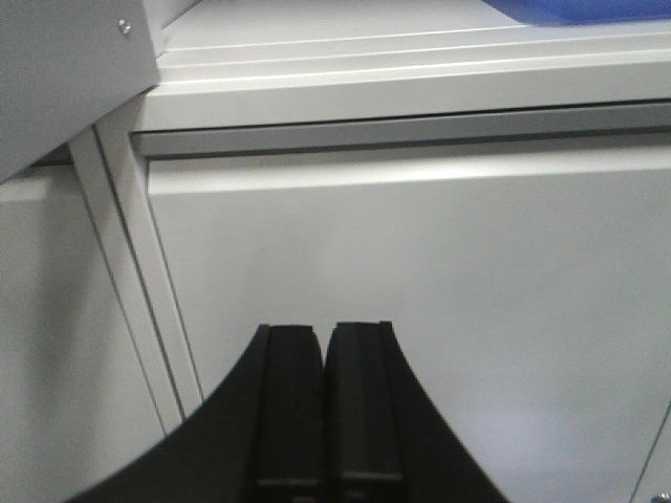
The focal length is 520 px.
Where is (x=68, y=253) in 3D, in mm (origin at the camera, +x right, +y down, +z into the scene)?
(-186, 18, 382)

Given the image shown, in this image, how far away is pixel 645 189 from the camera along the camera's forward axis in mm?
342

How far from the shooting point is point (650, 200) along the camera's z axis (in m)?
0.35

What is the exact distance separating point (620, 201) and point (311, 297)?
22.4 centimetres

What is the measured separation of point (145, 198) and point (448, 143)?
21.1 centimetres

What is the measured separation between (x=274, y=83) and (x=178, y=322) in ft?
0.69

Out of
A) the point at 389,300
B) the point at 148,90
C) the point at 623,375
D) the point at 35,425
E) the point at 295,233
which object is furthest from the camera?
the point at 35,425

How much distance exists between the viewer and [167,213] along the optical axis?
36.6 centimetres

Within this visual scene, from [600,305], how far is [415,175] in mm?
183

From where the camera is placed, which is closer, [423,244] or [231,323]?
[423,244]

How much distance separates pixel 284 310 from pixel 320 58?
19.1 cm

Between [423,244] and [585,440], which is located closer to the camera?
[423,244]

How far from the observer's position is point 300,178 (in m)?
0.35

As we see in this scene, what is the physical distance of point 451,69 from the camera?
0.31m

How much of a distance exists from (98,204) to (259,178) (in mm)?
116

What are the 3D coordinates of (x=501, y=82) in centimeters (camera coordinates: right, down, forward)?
(10.6, -8.7, 30.8)

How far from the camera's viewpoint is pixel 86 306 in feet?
1.33

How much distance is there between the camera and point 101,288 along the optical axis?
1.310 ft

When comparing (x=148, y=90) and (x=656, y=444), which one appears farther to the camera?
(x=656, y=444)

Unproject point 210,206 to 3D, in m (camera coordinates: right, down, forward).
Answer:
(-0.079, -0.015, 0.362)

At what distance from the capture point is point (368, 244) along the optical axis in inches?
14.64

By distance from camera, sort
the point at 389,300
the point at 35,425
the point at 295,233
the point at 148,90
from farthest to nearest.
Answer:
the point at 35,425, the point at 389,300, the point at 295,233, the point at 148,90

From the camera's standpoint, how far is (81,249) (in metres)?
0.38
